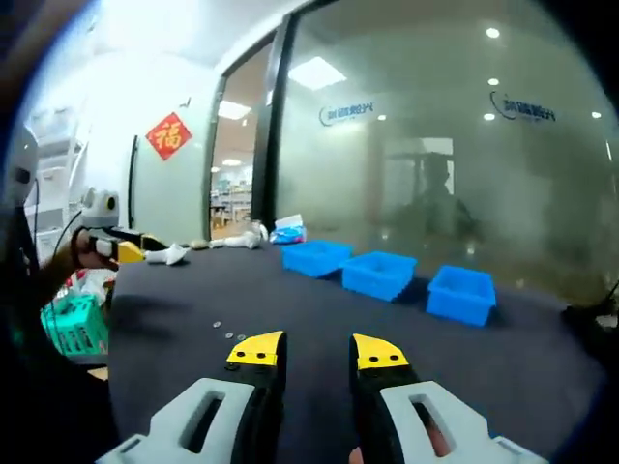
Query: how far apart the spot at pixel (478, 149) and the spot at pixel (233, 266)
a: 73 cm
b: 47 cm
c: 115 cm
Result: a
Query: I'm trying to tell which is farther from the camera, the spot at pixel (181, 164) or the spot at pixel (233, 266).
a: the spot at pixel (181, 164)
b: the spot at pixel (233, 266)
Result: a
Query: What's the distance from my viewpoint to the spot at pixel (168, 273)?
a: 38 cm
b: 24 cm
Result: a
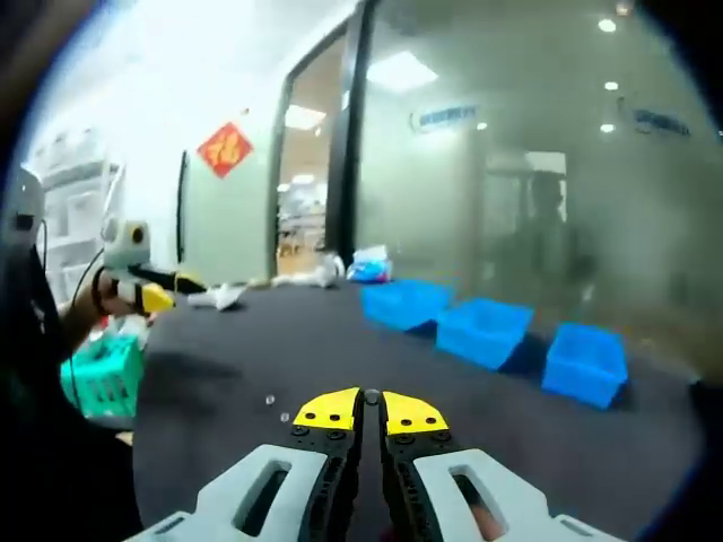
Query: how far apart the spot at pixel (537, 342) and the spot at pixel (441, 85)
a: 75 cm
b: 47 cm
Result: a
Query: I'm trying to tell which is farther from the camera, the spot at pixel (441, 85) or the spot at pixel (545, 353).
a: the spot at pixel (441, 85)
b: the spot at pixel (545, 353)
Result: a
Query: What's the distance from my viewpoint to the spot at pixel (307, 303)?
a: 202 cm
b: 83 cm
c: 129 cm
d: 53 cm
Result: d
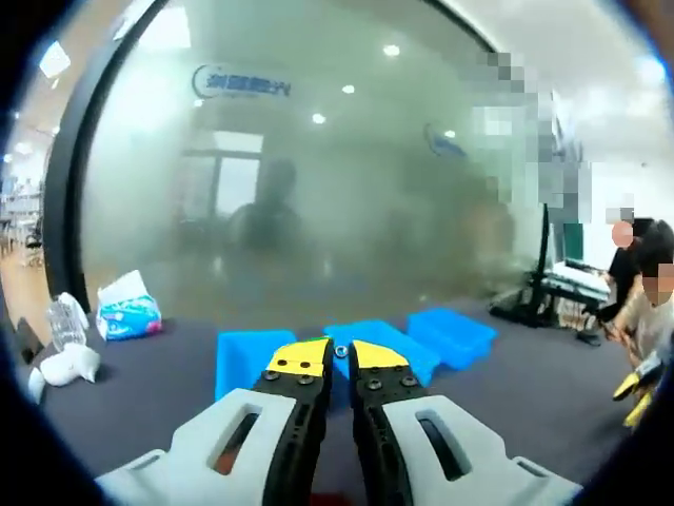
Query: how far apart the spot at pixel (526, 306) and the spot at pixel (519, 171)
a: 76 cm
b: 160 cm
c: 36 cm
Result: a
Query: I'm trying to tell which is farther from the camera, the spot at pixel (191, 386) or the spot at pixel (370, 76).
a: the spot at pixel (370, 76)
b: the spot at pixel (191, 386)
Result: a
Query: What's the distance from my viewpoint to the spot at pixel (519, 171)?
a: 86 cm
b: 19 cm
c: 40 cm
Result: a
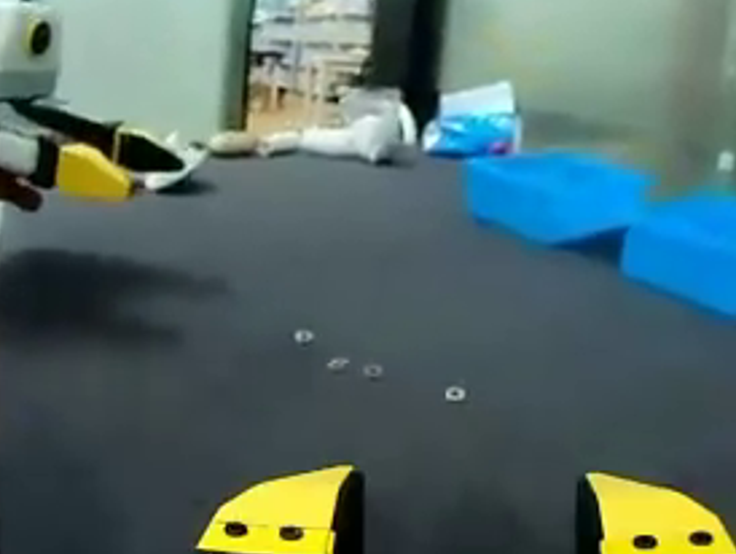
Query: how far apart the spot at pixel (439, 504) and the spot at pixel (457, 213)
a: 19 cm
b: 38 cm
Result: b
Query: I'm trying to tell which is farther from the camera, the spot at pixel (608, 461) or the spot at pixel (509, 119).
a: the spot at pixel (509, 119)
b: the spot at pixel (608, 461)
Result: a
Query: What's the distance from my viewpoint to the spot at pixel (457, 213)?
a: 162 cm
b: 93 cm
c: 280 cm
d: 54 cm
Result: d
